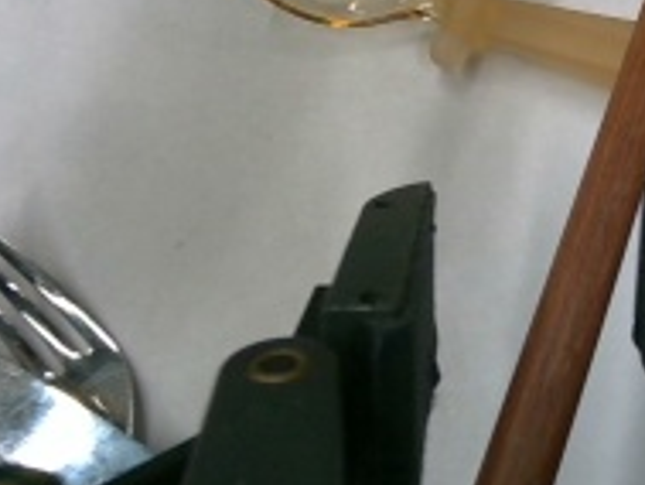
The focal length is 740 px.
**what depth is the metal fork @ (x=29, y=309) at
In centimetres, please. Roughly is fine.**
17 centimeters

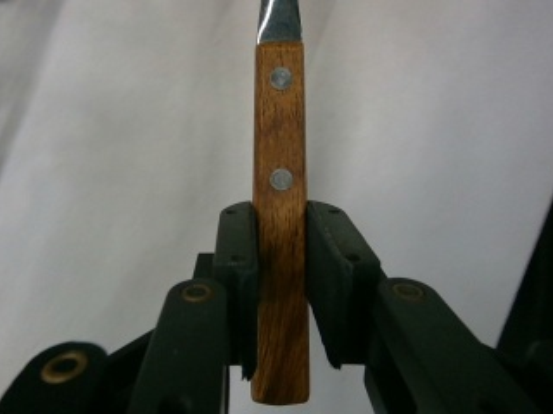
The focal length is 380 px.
**what depth is the spot at pixel (x=95, y=150) at
In centimetres, please. Roughly is fine.**
15 centimeters

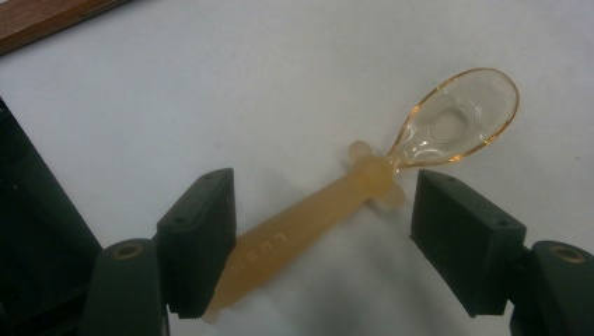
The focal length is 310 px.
**what depth is the spot at pixel (x=55, y=251) at
In centimetres, please. Roughly is fine.**
13 centimeters

